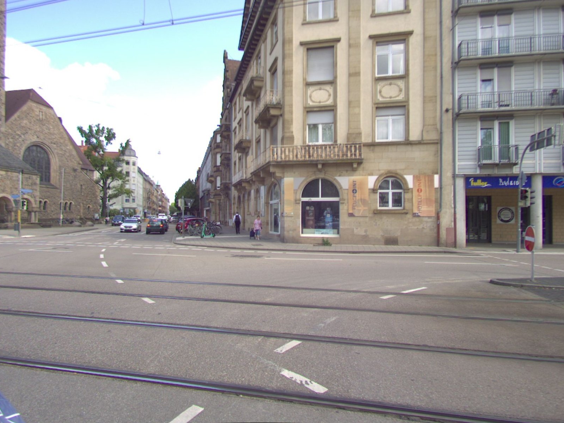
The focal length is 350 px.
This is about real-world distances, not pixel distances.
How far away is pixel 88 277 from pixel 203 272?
3.23 metres

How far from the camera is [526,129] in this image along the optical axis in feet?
62.9

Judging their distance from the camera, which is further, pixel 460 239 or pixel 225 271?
pixel 460 239

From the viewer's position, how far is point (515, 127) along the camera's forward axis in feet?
63.4

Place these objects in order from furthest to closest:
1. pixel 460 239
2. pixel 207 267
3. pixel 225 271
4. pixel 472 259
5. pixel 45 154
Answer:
pixel 45 154 → pixel 460 239 → pixel 472 259 → pixel 207 267 → pixel 225 271

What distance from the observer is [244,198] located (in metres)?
33.7

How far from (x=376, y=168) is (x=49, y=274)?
53.2 ft

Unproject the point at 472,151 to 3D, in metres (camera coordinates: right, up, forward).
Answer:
(10.20, 3.14, 19.51)

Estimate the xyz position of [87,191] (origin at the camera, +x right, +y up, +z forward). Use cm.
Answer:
(-3626, 363, 6369)

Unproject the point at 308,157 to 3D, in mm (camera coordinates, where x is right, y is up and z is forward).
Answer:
(1494, 2971, 20130)

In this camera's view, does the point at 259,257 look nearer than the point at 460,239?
Yes

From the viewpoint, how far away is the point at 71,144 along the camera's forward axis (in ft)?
231

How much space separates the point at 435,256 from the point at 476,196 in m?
7.94

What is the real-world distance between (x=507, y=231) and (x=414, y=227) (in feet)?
25.0

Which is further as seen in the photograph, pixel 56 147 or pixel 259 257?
pixel 56 147

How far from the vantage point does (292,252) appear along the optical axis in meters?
19.0

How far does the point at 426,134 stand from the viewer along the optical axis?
19575 mm

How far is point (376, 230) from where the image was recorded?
19916 millimetres

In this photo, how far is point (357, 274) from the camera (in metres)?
10.7

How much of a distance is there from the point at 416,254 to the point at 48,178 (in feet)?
189

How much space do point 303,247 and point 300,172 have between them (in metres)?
4.29

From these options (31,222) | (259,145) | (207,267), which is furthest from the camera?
(31,222)

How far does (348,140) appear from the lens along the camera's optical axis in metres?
20.2
